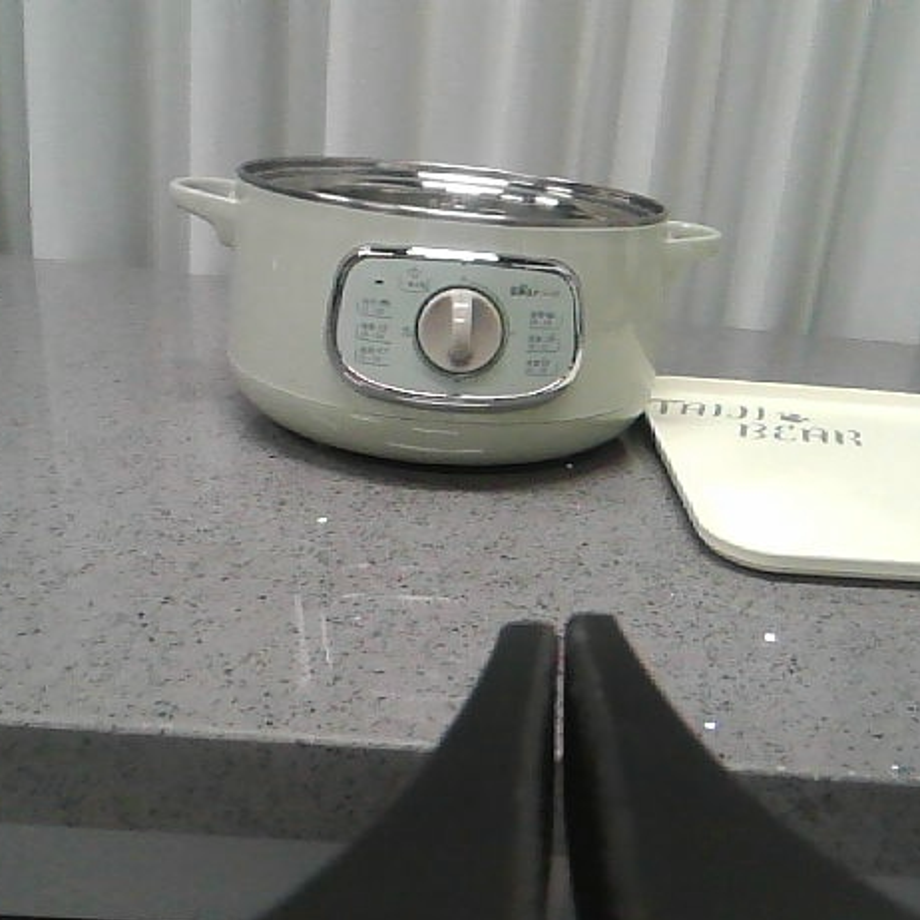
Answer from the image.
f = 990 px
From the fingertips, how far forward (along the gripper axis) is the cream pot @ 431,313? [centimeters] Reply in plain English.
The approach depth from the fingertips to the cream pot @ 431,313 is about 32.9 cm.
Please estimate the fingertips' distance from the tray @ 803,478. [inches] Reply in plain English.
From the end effector fingertips to the tray @ 803,478 it is 17.0 in.
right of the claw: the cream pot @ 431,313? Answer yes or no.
No
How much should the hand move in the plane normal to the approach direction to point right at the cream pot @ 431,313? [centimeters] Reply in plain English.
The sideways and vertical offset from the gripper's axis to the cream pot @ 431,313 is 4.9 cm left and 3.9 cm down.
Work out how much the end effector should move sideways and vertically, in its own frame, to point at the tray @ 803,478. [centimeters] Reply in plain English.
To center the tray @ 803,478 on the tool axis, the gripper moves 14.0 cm right and 14.4 cm down.
